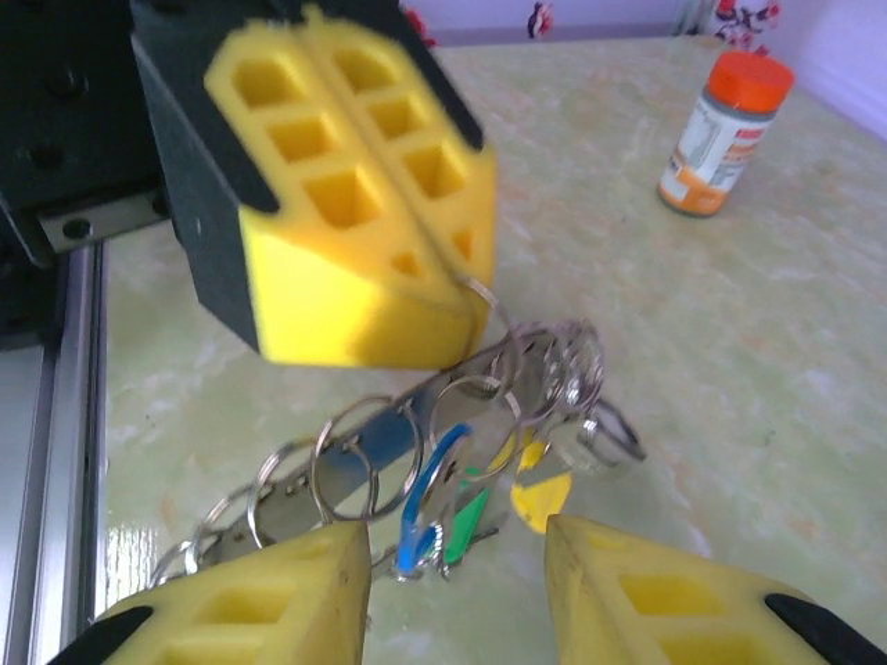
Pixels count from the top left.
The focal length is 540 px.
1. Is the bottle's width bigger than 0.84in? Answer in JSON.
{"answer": true}
